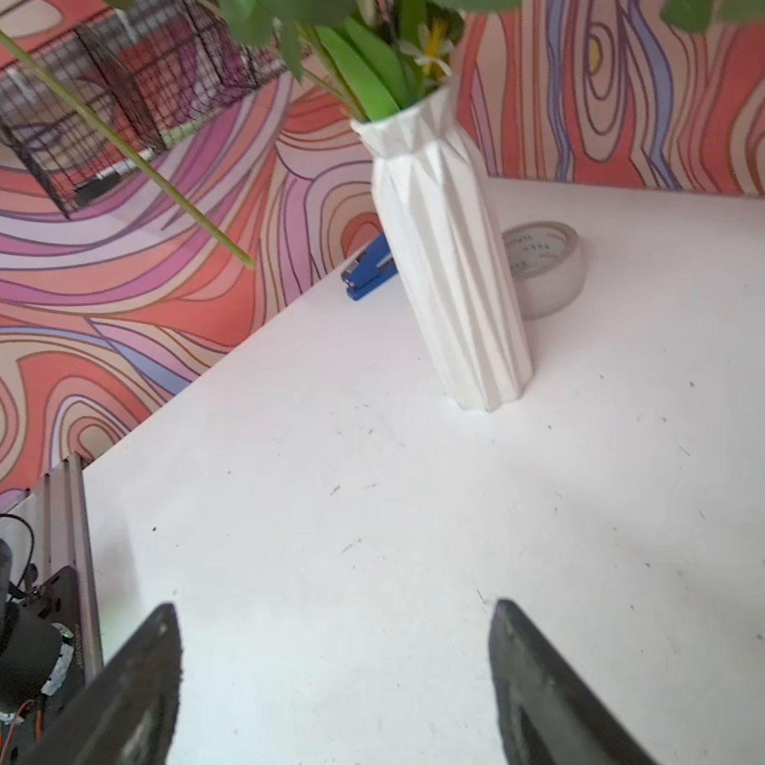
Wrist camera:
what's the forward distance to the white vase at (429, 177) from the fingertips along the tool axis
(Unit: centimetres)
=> ~26.5 cm
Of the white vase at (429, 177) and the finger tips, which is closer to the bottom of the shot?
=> the finger tips
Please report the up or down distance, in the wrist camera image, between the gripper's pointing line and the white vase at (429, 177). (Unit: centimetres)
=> up by 4.8 cm
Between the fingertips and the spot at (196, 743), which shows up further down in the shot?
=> the spot at (196, 743)
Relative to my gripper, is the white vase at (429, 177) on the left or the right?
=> right
